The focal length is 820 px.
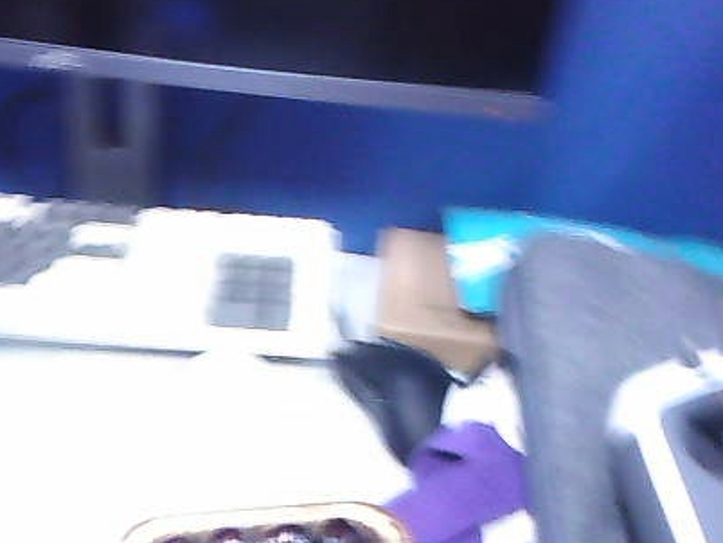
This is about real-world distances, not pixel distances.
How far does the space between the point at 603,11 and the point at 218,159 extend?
0.314 m

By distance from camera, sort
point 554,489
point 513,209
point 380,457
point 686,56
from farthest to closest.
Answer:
point 513,209 > point 686,56 > point 380,457 > point 554,489

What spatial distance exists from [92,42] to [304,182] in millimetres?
228

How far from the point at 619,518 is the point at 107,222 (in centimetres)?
41.8

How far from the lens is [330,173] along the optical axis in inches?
27.05

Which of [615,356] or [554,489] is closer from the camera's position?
[554,489]

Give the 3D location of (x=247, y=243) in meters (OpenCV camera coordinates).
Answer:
(-0.084, -0.021, 0.600)

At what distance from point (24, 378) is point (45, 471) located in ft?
0.309

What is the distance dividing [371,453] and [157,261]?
21.2 centimetres

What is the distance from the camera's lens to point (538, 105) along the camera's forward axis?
1.721ft

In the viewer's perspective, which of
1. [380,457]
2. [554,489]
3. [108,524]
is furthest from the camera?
[380,457]

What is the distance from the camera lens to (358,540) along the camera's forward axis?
38.2 centimetres

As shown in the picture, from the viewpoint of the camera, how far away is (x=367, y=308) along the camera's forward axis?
2.090 feet

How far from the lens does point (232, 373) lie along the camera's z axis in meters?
0.514

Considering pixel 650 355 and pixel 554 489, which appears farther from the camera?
pixel 650 355

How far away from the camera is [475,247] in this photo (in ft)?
1.983

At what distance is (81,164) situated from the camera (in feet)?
2.149

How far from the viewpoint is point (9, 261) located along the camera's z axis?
0.555 meters

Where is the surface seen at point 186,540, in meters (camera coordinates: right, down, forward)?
(-0.080, 0.123, 0.366)

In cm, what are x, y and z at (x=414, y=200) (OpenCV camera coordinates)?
(4.4, -5.9, 69.5)

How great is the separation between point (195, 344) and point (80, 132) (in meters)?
0.228

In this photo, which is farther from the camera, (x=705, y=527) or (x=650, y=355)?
(x=650, y=355)

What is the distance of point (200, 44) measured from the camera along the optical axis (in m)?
0.511
